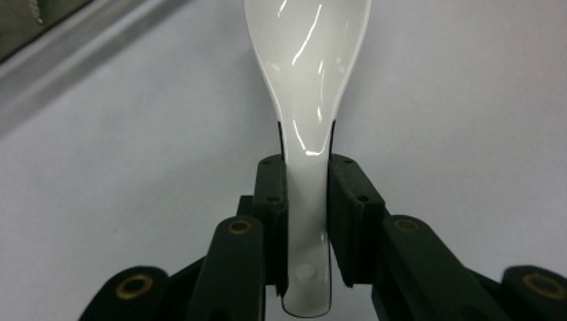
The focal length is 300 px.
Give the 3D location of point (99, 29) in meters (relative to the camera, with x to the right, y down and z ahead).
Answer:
(-0.079, -0.056, 0.127)

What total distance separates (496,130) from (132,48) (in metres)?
0.16

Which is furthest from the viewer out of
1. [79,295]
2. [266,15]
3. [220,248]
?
[79,295]

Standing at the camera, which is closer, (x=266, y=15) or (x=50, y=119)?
(x=266, y=15)

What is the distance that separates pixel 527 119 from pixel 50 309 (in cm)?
21.8

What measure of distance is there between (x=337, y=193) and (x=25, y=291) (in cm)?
12.8

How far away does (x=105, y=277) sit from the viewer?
0.388ft

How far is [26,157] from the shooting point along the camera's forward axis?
120 mm

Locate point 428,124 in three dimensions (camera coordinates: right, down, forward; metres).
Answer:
(0.064, -0.016, 0.132)

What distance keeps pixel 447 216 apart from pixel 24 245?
0.575 feet

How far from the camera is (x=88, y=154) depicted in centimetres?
12.2

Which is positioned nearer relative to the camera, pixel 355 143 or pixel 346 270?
pixel 346 270

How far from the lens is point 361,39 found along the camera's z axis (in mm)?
90

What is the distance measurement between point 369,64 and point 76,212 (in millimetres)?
139

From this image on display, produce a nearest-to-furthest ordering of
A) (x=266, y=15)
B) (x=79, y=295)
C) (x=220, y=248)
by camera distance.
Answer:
(x=220, y=248), (x=266, y=15), (x=79, y=295)

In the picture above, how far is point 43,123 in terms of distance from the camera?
122mm

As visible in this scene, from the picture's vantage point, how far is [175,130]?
12.5cm

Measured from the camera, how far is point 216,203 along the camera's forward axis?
124mm

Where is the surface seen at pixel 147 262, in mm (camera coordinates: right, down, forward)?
(-55, 41, 120)

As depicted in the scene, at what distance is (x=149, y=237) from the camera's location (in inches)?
4.76

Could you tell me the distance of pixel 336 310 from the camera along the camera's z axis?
0.12 meters

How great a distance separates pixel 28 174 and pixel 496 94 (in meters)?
0.20

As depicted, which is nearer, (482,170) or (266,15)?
(266,15)
